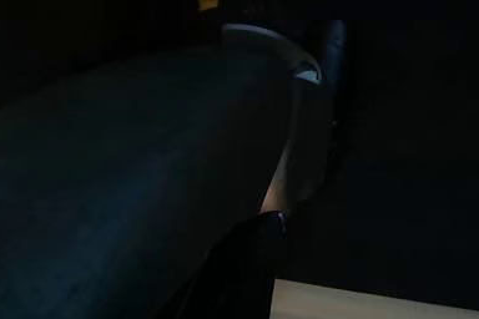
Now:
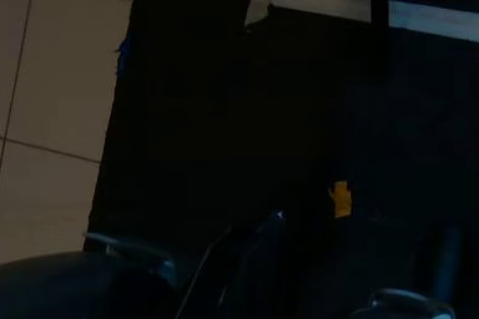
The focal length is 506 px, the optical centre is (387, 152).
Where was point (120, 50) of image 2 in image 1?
out of view
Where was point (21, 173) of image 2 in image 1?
out of view
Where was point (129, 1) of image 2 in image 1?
out of view
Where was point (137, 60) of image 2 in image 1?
out of view
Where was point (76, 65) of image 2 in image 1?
out of view
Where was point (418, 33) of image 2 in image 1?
out of view
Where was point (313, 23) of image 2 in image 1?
out of view
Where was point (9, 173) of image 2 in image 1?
out of view
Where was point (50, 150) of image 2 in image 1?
out of view
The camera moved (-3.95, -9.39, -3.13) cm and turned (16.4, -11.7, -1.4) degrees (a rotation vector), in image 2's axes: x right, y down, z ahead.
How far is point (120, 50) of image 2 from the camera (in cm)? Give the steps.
In image 1: out of view, so can't triangulate
Estimated depth: about 73.5 cm
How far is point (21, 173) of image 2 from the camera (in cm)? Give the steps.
In image 1: out of view, so can't triangulate
Estimated depth: about 77.8 cm
